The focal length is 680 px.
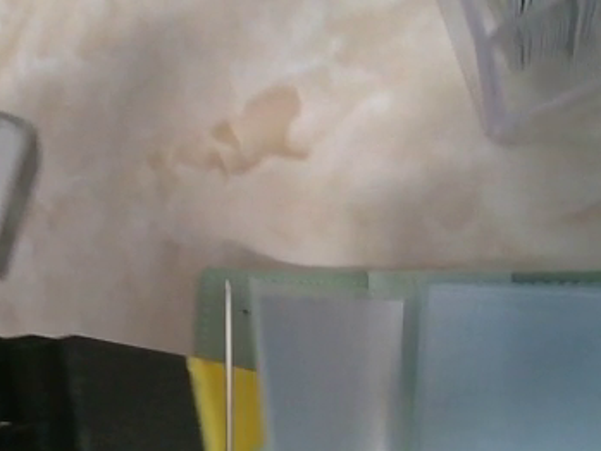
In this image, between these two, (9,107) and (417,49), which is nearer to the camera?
(417,49)

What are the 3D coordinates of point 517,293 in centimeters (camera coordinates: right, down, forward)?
(5.3, 1.7, 17.3)

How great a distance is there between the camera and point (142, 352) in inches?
6.84

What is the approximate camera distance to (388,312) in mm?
194

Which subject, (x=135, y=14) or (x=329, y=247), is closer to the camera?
(x=329, y=247)

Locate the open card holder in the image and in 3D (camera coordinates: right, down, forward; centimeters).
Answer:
(539,439), at (5.7, 5.2, 16.4)

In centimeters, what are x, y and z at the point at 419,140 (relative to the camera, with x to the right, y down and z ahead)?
(3.2, -2.3, 19.5)

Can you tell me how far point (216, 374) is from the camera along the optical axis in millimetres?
182

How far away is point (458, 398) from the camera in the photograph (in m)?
0.178

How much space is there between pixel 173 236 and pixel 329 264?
7.4cm

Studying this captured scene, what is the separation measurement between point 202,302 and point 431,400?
0.093 meters

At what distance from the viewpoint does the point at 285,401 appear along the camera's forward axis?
212 millimetres

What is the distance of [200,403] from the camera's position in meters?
0.177

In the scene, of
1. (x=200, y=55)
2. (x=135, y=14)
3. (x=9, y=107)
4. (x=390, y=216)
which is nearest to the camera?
(x=390, y=216)

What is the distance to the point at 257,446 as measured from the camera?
194mm

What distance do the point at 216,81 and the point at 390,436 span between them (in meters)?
0.138

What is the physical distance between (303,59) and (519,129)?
0.252 feet

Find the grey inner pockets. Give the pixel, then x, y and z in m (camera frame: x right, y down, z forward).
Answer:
(324, 405), at (0.007, 0.054, 0.203)

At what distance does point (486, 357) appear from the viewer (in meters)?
0.175
